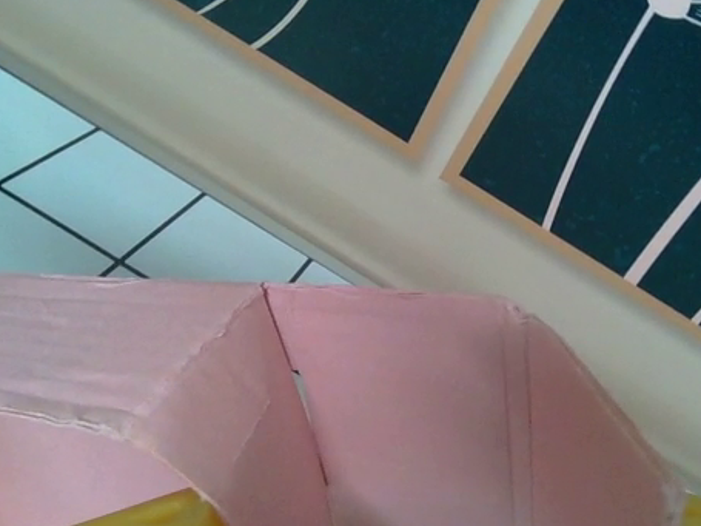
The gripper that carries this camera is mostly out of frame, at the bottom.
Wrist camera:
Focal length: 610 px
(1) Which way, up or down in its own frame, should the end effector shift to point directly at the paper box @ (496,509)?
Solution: down
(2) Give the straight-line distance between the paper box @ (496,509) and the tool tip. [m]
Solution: about 0.054 m
